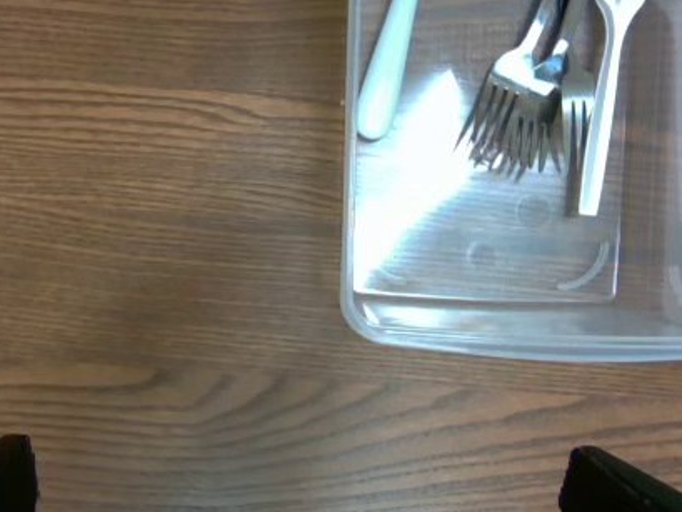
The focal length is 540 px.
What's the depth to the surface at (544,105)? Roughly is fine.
The depth is 32 centimeters.
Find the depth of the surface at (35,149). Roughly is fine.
30 centimeters or so.
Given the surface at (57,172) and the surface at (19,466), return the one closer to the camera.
The surface at (19,466) is nearer the lens.
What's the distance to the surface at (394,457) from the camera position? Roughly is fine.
About 32 centimeters.
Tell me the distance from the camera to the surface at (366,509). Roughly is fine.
31 centimeters.
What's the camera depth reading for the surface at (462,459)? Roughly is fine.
Depth: 32 centimeters.
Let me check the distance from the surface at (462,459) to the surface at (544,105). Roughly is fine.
21 centimeters or so.
